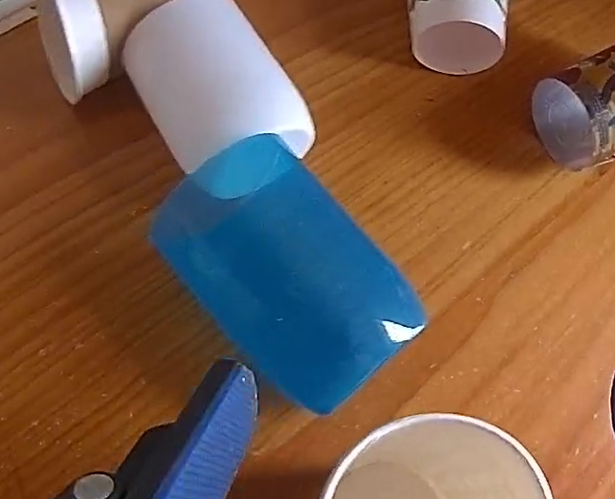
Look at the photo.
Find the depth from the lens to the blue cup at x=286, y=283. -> Approx. 21.3 cm.
